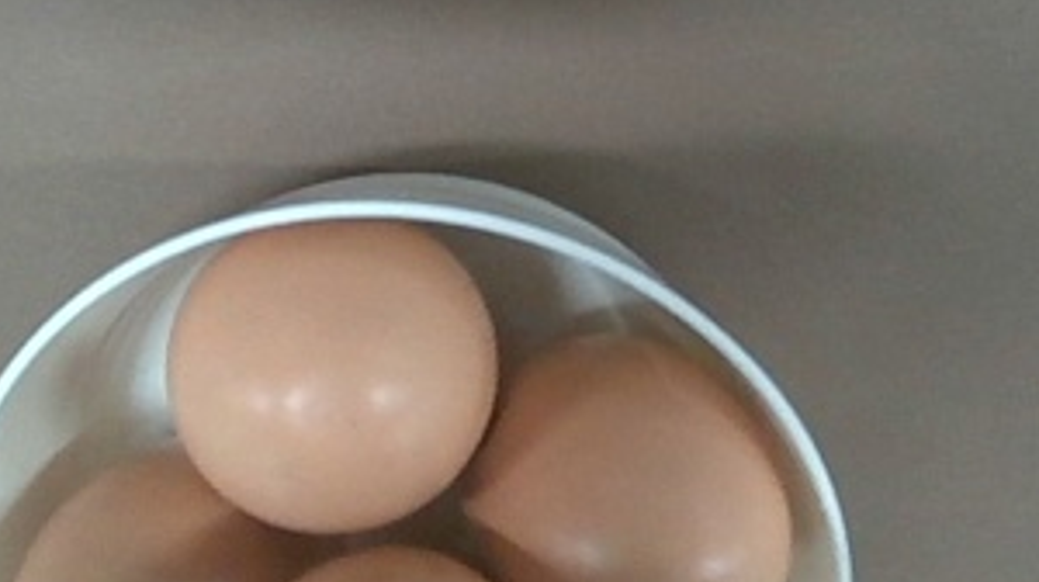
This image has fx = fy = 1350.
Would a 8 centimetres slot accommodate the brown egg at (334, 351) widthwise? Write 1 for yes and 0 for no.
1
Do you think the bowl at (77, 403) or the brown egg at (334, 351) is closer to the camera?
The brown egg is closer.
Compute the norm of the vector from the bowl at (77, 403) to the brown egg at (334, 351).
I'd say 56 millimetres.
